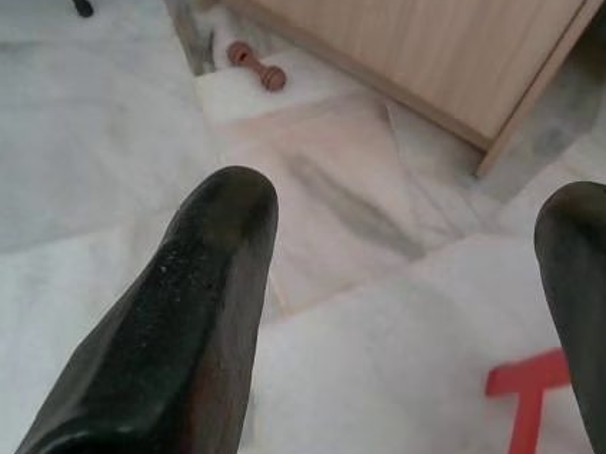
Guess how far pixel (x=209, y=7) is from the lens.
~1.00 m
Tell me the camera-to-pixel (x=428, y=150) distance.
~0.92 m
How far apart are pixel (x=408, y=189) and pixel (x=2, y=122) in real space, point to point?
~0.59 m
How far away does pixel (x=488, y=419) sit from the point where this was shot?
~0.72 m
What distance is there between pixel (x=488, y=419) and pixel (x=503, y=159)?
~0.42 m
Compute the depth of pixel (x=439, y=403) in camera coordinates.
~0.72 m
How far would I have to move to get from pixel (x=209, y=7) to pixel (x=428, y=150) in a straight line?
~0.45 m
